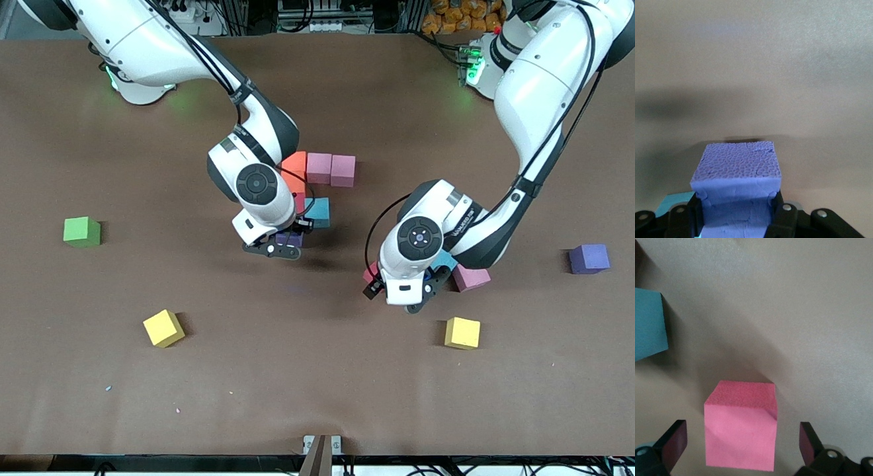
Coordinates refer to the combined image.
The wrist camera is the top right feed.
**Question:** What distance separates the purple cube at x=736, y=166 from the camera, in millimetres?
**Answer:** 132 millimetres

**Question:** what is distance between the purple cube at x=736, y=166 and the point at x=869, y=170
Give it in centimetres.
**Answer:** 15.6 centimetres

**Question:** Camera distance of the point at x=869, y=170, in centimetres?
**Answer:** 20.5 centimetres

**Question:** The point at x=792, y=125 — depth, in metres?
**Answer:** 0.194 metres

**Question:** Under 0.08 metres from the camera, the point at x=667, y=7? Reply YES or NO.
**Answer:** NO

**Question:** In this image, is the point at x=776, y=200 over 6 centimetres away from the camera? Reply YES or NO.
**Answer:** YES

